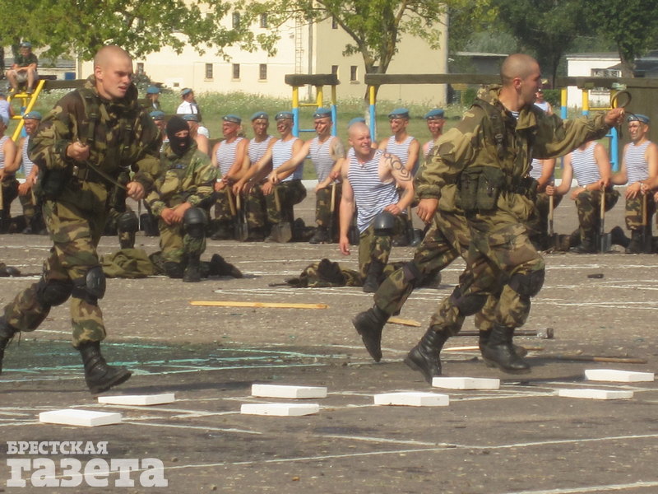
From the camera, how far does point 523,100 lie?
14449 mm

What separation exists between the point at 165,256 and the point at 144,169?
36.3 ft

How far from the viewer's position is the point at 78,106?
45.0 feet

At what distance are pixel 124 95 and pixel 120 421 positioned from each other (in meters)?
2.70

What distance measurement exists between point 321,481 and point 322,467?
1.38 ft

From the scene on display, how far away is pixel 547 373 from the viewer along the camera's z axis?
15068mm

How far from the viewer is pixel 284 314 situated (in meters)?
20.1

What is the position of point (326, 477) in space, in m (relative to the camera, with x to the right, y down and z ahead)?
(-0.01, 0.88, 9.67)

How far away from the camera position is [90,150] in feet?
44.7

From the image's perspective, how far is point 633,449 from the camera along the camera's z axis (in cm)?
1070

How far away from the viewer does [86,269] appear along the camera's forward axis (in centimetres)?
1358

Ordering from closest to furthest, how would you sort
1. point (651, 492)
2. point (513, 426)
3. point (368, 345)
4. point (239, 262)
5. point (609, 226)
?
1. point (651, 492)
2. point (513, 426)
3. point (368, 345)
4. point (239, 262)
5. point (609, 226)

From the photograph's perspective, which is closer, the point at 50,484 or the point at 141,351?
the point at 50,484

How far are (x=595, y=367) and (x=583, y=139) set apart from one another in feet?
5.05

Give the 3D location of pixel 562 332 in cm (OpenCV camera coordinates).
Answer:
(169, 62, 1837)

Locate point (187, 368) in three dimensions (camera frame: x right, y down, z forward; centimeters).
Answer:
(-85, 73, 1532)

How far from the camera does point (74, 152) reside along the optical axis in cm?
1316

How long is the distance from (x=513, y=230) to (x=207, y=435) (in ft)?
12.1

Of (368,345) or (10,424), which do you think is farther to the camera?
(368,345)

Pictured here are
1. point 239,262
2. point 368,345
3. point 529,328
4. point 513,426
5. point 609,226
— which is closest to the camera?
point 513,426

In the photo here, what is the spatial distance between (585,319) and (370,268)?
3.55m

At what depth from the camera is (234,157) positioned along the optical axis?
33667 millimetres

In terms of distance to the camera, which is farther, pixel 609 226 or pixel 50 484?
pixel 609 226
